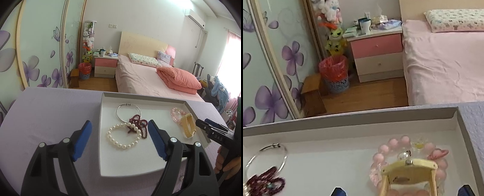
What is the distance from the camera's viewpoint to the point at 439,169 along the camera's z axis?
186 mm

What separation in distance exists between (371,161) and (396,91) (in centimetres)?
157.0

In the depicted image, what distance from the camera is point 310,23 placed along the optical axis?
2.06 m

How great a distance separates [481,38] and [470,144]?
1.44 m

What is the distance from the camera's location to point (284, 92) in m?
1.54

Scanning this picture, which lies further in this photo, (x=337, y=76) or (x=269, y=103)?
(x=337, y=76)

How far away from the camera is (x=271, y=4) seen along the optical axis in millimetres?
1410

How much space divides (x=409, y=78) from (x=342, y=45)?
1.00 metres

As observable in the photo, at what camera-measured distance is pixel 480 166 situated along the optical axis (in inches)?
5.80

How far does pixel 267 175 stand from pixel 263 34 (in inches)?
52.49

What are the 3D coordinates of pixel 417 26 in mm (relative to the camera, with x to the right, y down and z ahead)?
(441, -637, 1738)

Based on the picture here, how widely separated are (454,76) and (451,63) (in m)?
0.15

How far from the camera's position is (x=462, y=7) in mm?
1759

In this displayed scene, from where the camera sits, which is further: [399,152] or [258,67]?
[258,67]

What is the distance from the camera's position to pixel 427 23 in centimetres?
175.6

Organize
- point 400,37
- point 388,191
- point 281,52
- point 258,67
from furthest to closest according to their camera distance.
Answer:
point 400,37
point 281,52
point 258,67
point 388,191

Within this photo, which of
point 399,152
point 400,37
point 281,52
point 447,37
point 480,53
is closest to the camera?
point 399,152

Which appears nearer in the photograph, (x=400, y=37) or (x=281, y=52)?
(x=281, y=52)

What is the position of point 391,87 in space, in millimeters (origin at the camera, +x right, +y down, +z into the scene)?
(237, -96, 1843)

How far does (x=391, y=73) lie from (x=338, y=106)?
57.1cm

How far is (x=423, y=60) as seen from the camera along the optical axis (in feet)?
3.82

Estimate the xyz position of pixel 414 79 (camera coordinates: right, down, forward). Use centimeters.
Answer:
(25.1, -9.6, 105.0)

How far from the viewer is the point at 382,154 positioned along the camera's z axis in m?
0.22
